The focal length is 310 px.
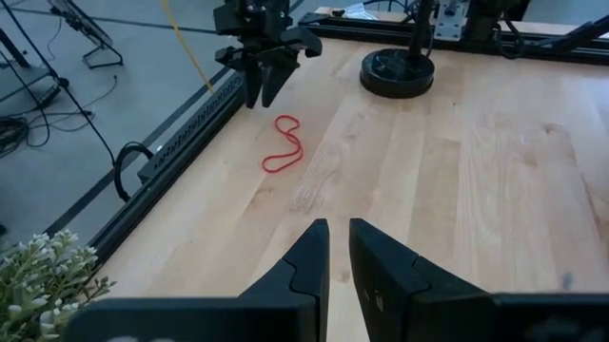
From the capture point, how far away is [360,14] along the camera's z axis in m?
0.730

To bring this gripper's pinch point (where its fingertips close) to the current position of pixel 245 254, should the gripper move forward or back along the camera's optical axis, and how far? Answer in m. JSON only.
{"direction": "forward", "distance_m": 0.218}

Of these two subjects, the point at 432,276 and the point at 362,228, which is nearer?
the point at 432,276

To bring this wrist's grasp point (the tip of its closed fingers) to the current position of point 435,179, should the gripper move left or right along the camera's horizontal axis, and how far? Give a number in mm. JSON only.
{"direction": "right", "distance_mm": 150}

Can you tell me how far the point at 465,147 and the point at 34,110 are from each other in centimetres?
266.2

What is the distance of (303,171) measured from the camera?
1.334 feet

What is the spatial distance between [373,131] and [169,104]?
1941 mm

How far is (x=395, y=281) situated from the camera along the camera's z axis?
0.207 ft

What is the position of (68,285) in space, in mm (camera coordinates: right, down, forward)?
(-134, 62, 170)

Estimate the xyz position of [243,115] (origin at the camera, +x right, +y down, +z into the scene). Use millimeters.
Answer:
(-104, -96, 500)

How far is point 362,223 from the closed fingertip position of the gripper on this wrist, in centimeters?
1.3

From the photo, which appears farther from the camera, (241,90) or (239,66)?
(241,90)

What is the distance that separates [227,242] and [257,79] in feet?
0.842

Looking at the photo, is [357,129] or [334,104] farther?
[334,104]

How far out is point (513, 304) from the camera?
34 mm

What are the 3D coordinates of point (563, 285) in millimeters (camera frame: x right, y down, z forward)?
(239, 103, 284)

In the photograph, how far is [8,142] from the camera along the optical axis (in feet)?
6.072

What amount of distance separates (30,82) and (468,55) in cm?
281.7

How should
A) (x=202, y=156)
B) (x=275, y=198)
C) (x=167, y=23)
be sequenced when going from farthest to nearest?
(x=167, y=23), (x=202, y=156), (x=275, y=198)

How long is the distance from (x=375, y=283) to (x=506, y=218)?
33.2cm

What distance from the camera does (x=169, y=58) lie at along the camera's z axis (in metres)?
2.535

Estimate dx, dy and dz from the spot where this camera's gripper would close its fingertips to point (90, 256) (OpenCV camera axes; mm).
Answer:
(-157, 36, 98)

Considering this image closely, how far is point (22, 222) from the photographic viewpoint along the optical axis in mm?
1438

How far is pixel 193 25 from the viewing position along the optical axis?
3.000 meters

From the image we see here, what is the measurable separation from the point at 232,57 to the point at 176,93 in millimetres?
1901

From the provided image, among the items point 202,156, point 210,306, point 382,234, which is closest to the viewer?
point 210,306

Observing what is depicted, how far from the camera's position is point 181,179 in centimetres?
41.0
